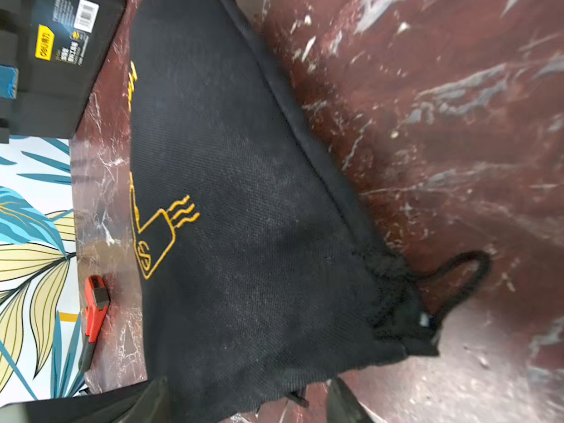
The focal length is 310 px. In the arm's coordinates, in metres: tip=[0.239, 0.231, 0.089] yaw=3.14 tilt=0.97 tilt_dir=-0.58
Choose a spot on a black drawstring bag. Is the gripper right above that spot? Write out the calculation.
Black drawstring bag: pixel (281, 296)
Spot straight below the gripper: (321, 359)
Gap right in the picture ≈ -0.020 m
Gap up in the picture ≈ 0.020 m
Picture right, in the arm's axes = (cos(yaw), sin(yaw)) = (cos(3.14), sin(3.14)) = (-1.000, 0.002)
Picture up, in the arm's axes = (-sin(yaw), cos(yaw)) = (-0.002, -1.000)
Move = gap right × picture right + gap up × picture up = -0.020 × (-1.000, 0.002) + 0.020 × (-0.002, -1.000) = (0.020, -0.020) m
Goal = tip + move = (0.239, 0.231) + (0.020, -0.020) = (0.259, 0.211) m
Length of the move = √(0.020² + (-0.020)²) = 0.028 m
Lined up (within 0.02 m)? 0.028 ≥ 0.02, so no
